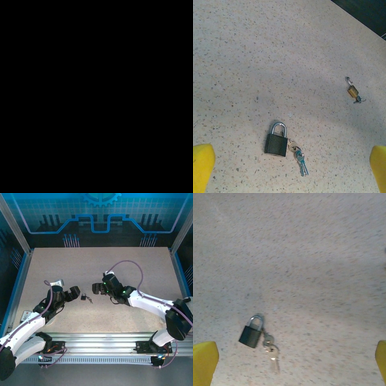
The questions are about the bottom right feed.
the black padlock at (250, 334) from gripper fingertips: 7.0 in.
